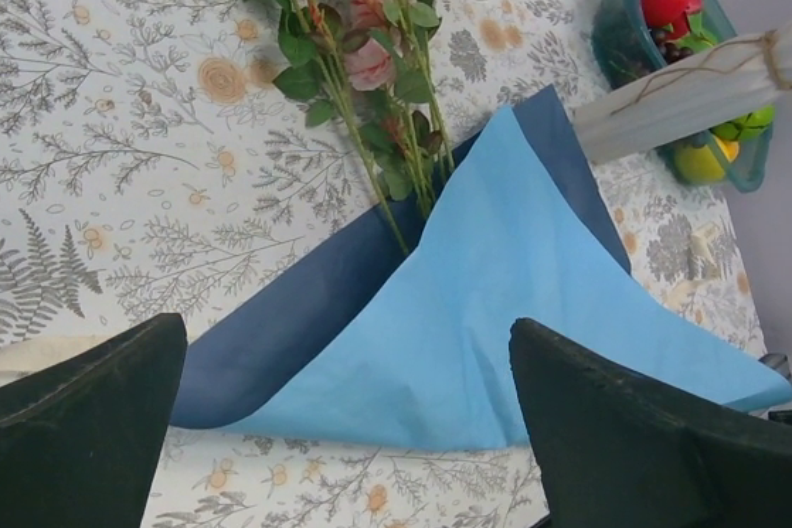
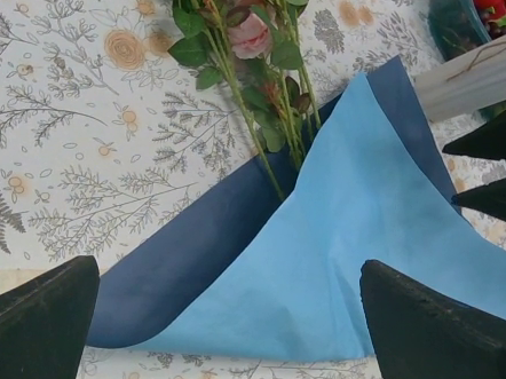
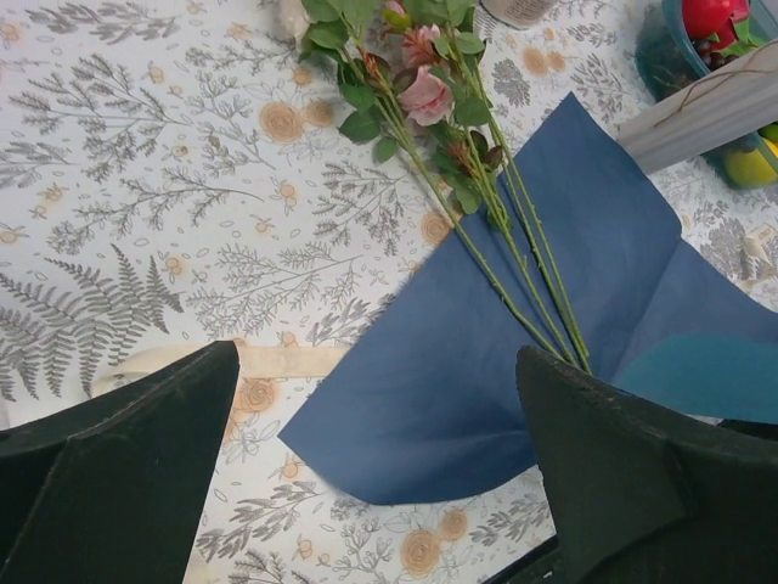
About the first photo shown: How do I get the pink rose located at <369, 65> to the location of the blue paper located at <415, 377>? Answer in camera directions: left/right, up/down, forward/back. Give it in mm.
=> right by 34 mm, then down by 258 mm, then back by 53 mm
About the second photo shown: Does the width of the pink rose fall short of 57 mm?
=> yes
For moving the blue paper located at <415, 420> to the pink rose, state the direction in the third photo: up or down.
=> up
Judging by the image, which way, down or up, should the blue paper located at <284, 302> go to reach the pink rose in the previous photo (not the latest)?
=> up
